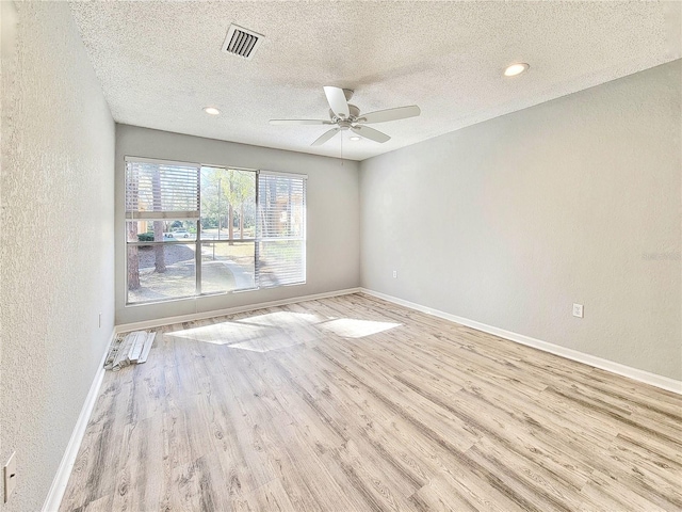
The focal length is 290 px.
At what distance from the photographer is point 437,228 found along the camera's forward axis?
4.25 metres

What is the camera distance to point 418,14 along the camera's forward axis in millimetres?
1740

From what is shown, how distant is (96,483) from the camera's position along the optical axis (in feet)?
4.87

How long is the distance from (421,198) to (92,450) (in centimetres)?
435

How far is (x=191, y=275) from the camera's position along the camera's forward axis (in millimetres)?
4164

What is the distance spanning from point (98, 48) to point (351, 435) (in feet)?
10.4

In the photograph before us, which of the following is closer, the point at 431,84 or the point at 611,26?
the point at 611,26

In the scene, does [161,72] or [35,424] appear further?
[161,72]

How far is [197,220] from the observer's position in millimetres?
4113

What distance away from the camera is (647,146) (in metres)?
2.38

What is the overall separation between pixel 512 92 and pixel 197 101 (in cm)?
307

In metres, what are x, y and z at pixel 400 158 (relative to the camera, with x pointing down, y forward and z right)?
(-1.60, 4.78, 0.97)

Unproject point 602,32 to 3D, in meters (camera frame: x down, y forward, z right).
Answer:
(-1.47, 1.91, 1.72)

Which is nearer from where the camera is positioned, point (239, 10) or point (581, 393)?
point (239, 10)

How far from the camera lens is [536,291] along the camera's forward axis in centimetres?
312

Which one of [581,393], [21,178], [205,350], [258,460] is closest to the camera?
[21,178]

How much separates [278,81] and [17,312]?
7.71ft

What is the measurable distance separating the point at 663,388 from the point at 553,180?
198cm

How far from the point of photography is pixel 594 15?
176 centimetres

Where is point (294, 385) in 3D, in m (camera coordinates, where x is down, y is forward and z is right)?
(1.09, 2.44, -0.39)

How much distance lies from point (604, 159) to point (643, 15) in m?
1.17

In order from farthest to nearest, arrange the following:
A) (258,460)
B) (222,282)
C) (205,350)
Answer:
(222,282) → (205,350) → (258,460)

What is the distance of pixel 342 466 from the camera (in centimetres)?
161
